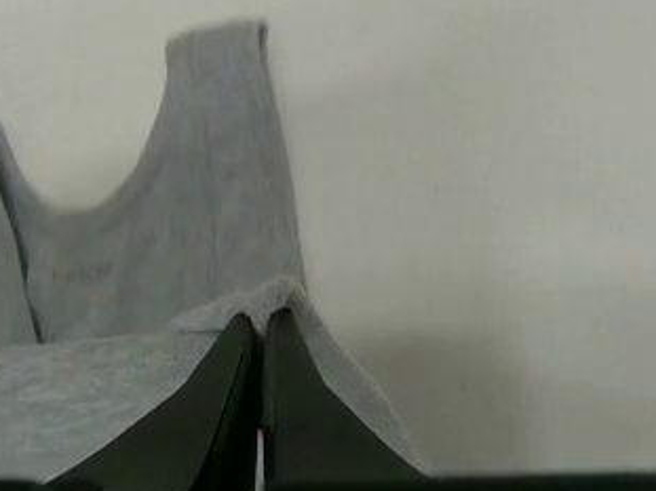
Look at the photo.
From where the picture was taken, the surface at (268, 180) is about 13 inches away.
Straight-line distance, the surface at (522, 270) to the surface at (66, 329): 8 inches.
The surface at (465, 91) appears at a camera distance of 11 inches.
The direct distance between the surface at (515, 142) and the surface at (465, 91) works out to 1 inch.
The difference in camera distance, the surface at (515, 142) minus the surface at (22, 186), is -5 inches.
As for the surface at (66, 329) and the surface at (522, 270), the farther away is the surface at (66, 329).
